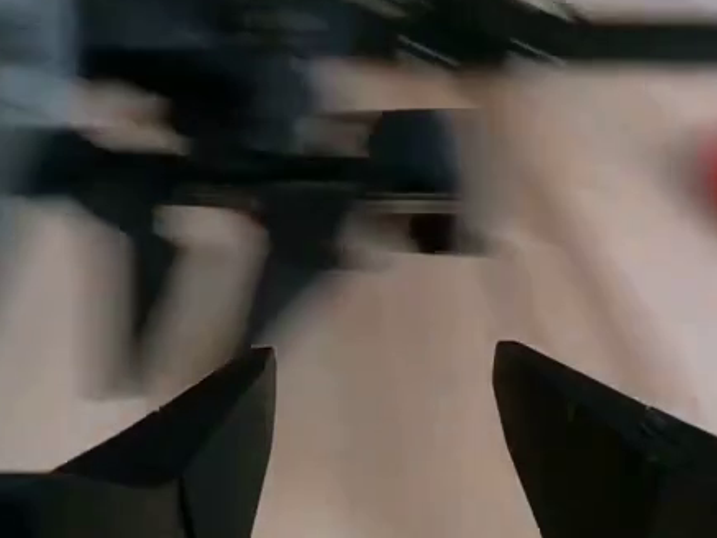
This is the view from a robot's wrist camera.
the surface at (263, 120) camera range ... 17.8 centimetres
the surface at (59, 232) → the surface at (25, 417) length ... 12.6 centimetres
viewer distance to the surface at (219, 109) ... 18.0 centimetres
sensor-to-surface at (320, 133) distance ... 18.0 centimetres
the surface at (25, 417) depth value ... 26.2 centimetres
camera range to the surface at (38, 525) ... 3.5 centimetres
